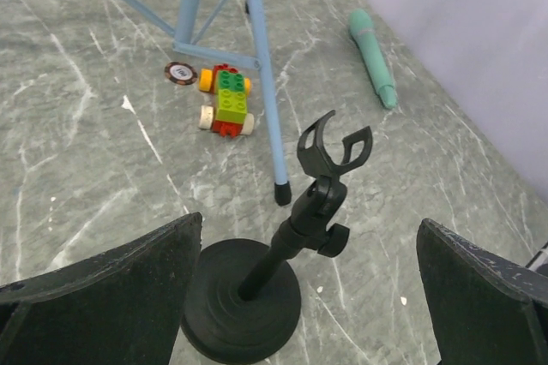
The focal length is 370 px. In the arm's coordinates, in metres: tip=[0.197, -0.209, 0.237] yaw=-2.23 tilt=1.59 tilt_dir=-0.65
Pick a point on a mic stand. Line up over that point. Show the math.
Mic stand: at (237, 304)
Spot straight below the gripper: (196, 358)
Gap right in the image ≈ 0.023 m
Gap up in the image ≈ 0.043 m
Image right, in the arm's axes = (cos(yaw), sin(yaw)) = (cos(-2.23), sin(-2.23)) = (-0.612, -0.790)
Image up, in the arm's axes = (-sin(yaw), cos(yaw)) = (0.790, -0.612)
Move = gap right × image right + gap up × image up = 0.023 × (-0.612, -0.790) + 0.043 × (0.790, -0.612) = (0.020, -0.044) m
Target = tip + move = (0.197, -0.209) + (0.020, -0.044) = (0.217, -0.253) m
Distance to move = √(0.020² + (-0.044)²) = 0.048 m
Already lined up (within 0.02 m)? 0.048 ≥ 0.02, so no
